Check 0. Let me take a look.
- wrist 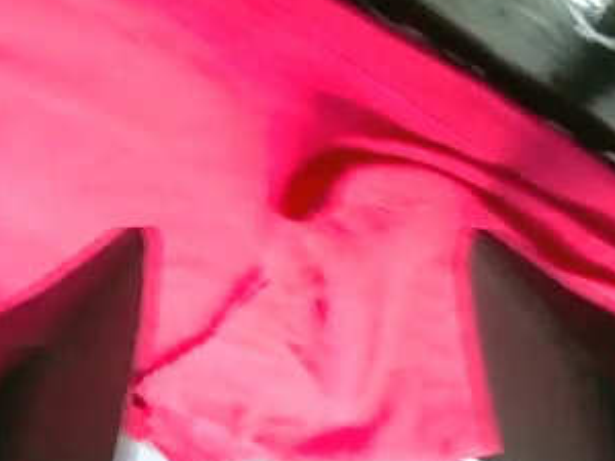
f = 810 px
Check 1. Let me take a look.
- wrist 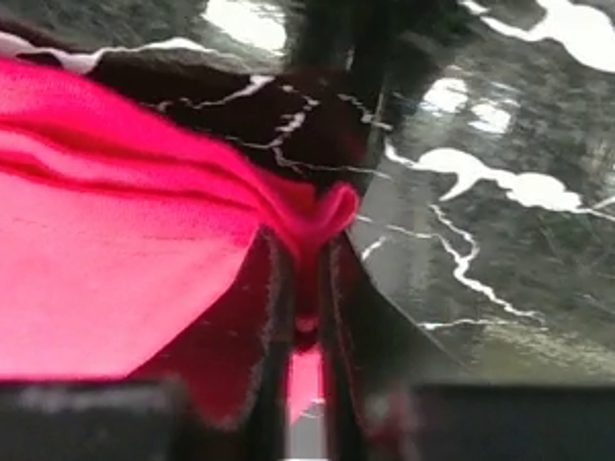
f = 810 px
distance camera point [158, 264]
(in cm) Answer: 16.4cm.
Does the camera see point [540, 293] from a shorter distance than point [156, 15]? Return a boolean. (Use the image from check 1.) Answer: False
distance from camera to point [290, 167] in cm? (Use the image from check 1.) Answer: 13.8cm.
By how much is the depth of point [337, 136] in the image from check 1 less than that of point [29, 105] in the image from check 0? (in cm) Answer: 10.3cm.
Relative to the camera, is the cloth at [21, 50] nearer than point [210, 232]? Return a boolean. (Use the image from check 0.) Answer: True
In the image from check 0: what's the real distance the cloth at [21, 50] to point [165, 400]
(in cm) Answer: 35.2cm.
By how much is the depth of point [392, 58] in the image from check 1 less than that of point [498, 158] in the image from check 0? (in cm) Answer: 2.7cm.
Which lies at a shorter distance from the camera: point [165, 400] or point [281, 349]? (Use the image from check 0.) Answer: Point [281, 349].
